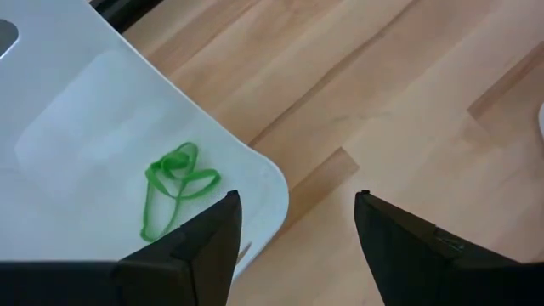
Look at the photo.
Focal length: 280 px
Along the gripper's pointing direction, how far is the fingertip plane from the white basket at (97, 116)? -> 11.5 cm
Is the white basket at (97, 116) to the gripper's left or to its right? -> left
